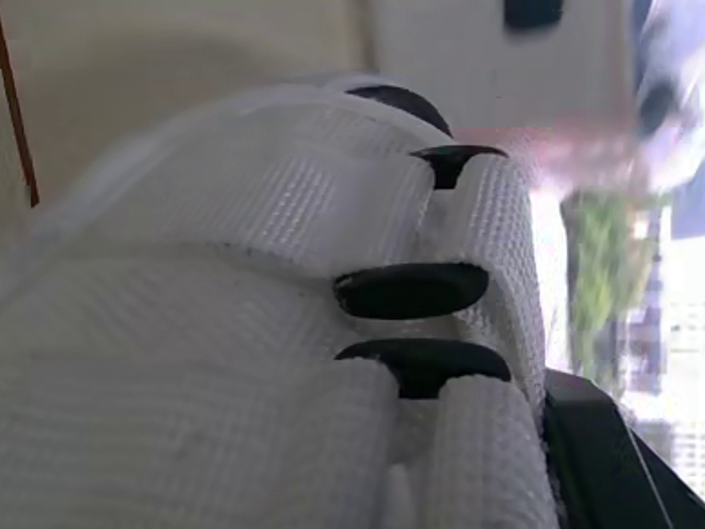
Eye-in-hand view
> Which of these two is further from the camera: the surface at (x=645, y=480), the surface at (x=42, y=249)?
surface at (x=42, y=249)
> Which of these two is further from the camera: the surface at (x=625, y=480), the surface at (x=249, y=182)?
surface at (x=249, y=182)
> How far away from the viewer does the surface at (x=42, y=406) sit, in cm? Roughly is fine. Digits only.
7
